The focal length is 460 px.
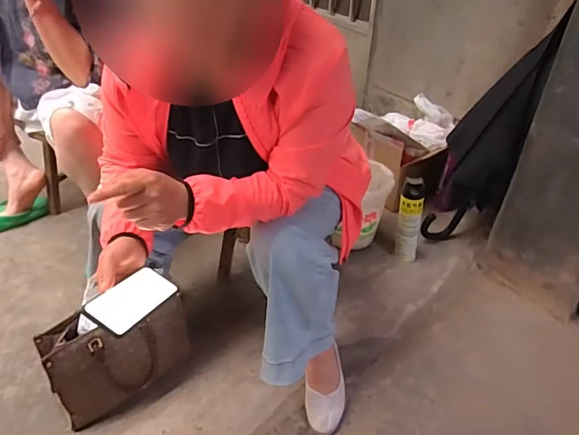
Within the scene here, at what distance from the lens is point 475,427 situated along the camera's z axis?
0.93m

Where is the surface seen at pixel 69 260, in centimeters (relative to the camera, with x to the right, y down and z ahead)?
(-68.4, 13.3, 141.6)

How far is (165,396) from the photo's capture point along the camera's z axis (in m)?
1.04

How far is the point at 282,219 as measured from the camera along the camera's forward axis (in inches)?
30.75

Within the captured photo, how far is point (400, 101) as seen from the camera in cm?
164.4

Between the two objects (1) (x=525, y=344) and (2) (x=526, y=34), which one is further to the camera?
(2) (x=526, y=34)

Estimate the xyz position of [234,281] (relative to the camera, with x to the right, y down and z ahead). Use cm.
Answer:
(-15.9, 18.5, 131.9)

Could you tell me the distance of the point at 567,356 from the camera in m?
1.05

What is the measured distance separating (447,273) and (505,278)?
0.496 ft

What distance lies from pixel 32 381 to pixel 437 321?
1004mm

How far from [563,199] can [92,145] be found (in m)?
1.09

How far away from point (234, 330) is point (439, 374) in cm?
57.8

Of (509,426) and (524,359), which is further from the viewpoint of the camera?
(524,359)

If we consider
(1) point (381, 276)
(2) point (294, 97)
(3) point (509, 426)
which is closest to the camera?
(2) point (294, 97)

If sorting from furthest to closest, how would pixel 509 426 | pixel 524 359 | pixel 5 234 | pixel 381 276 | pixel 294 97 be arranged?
pixel 5 234 > pixel 381 276 > pixel 524 359 > pixel 509 426 > pixel 294 97

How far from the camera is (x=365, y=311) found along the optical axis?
1207mm

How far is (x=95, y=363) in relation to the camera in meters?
0.93

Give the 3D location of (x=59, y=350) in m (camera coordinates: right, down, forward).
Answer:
(-0.453, 0.263, 0.896)

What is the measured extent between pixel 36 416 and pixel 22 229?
756 millimetres

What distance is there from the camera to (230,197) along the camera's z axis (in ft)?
2.27

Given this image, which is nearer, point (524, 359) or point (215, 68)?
point (215, 68)

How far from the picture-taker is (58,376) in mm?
882

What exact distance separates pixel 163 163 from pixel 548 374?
94.1cm
